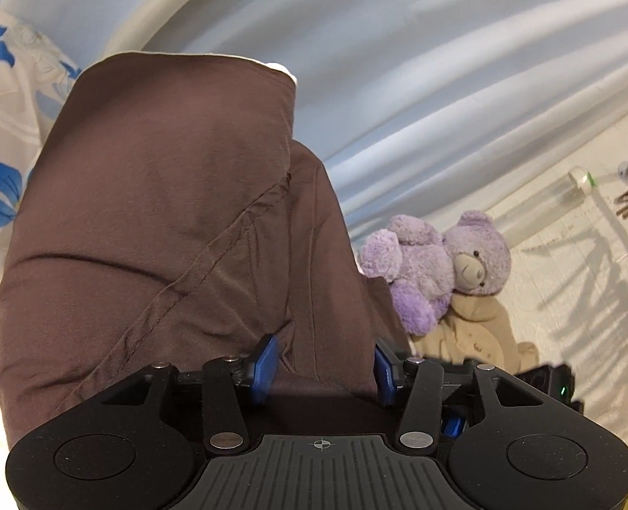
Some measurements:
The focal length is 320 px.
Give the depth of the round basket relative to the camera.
I can't find the round basket in this picture.
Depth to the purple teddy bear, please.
Approximately 65.6 cm
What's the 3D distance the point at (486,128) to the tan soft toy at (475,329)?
Approximately 44.7 cm
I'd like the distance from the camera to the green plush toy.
I can't find the green plush toy in this picture.
